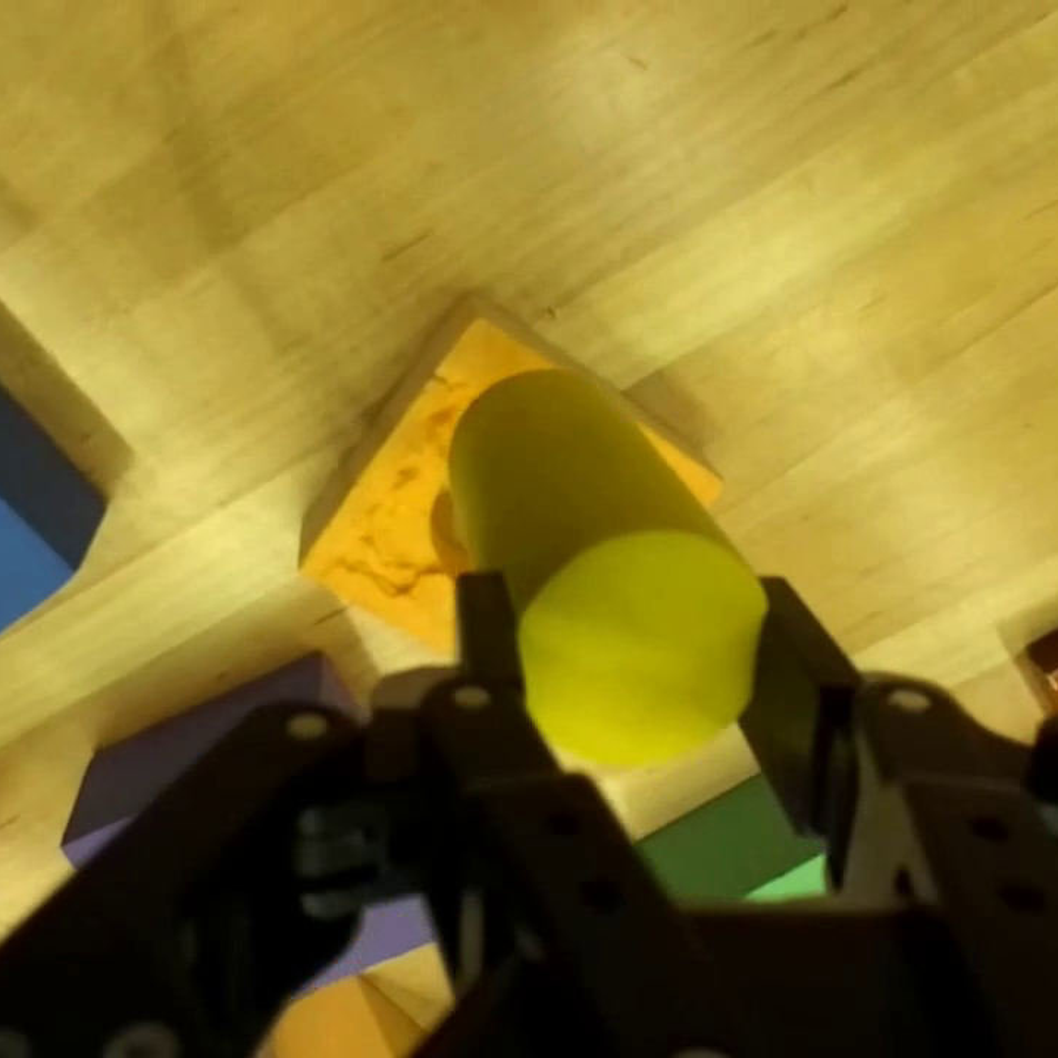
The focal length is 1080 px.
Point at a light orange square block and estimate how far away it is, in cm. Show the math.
Position in the image: (369, 548)
Edges: (366, 609), (511, 320)
Size in the image = √((511 - 366)² + (609 - 320)²) = 323 px
True size ≈ 7.6 cm
Depth = focal length · true size / size in the image = 1080 · 7.6 / 323 = 25.4 cm
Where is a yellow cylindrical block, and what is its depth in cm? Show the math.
Position in the image: (638, 597)
Edges: (513, 600), (710, 519)
Size in the image = √((710 - 513)² + (600 - 519)²) = 213 px
True size ≈ 3.1 cm
Depth = focal length · true size / size in the image = 1080 · 3.1 / 213 = 15.7 cm
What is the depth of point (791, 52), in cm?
23.3
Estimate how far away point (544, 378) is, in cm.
20.5
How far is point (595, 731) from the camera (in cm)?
15.2
